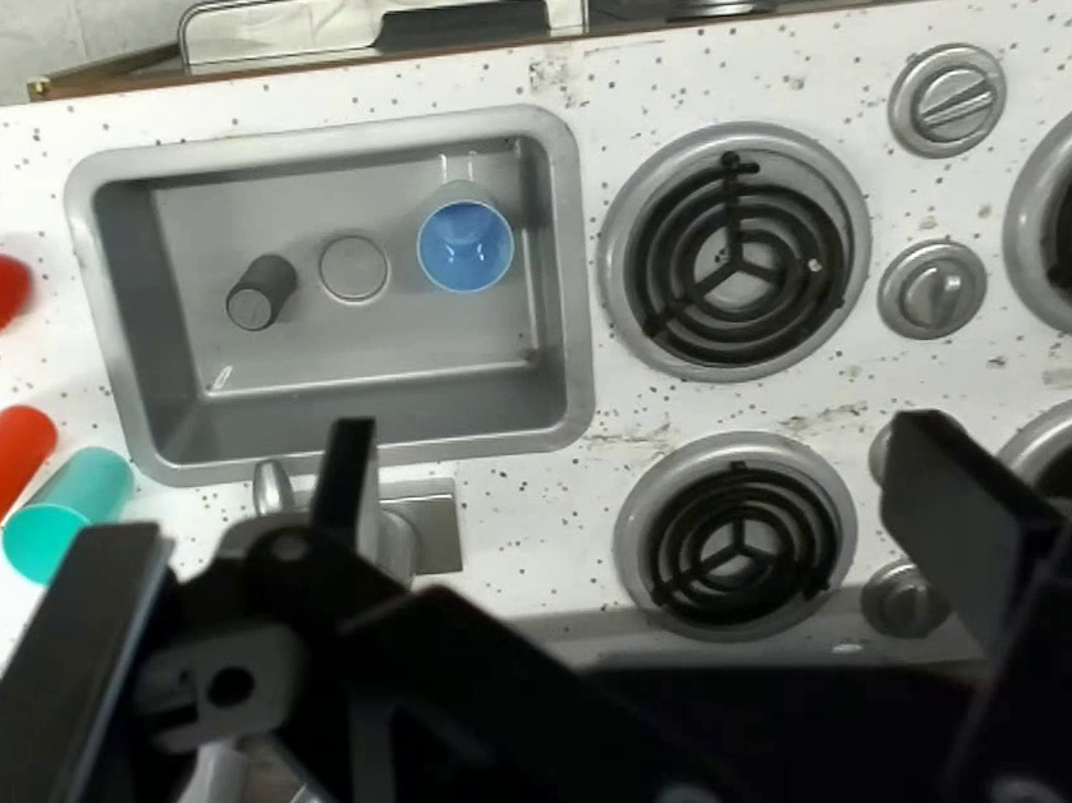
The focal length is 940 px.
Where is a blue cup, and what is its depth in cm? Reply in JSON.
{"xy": [465, 244], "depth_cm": 46.7}
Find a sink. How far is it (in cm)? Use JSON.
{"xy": [337, 348], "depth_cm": 55.3}
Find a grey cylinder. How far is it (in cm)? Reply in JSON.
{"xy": [262, 292], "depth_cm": 48.2}
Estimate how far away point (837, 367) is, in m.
0.486
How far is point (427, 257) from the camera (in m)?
0.469
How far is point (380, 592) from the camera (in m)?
0.102
